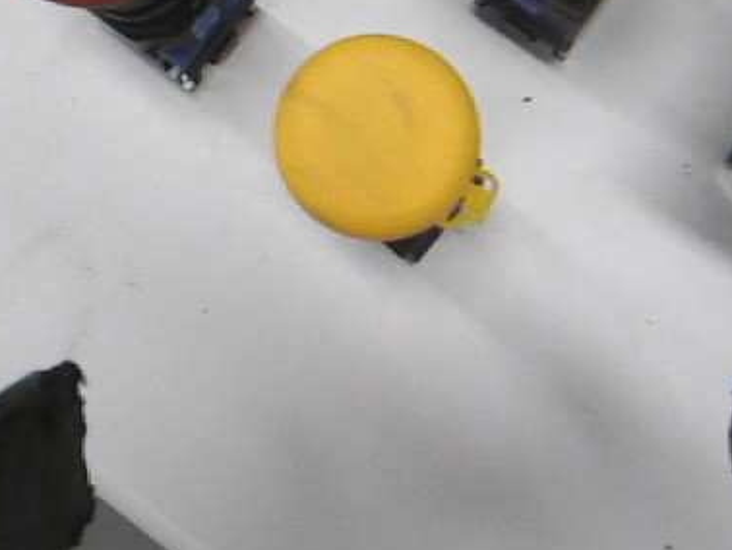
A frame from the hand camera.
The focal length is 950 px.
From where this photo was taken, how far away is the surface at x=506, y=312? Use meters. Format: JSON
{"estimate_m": 0.24}
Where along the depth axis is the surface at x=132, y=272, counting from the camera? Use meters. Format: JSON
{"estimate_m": 0.25}
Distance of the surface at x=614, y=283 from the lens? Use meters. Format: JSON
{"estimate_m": 0.24}
